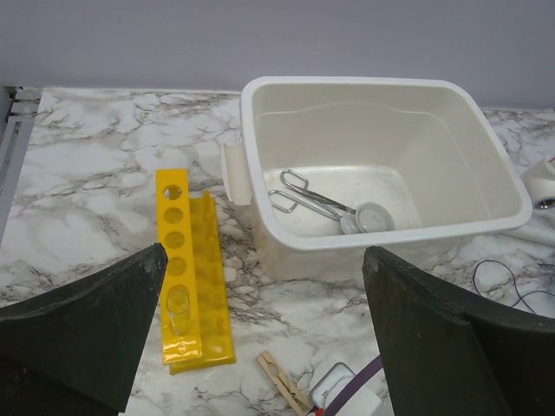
[INFO] range to the spot at pixel x=355, y=257: 401 millimeters
[INFO] depth offset the spot at pixel x=389, y=338 relative to the spot at pixel x=431, y=337: 31 millimeters
[INFO] nearer of the spot at pixel x=65, y=26 and the spot at pixel x=132, y=295: the spot at pixel x=132, y=295
[INFO] the spot at pixel x=411, y=114 depth (from camera): 510 millimeters
[INFO] sensor-to-spot at pixel x=294, y=340 distance: 447 millimeters
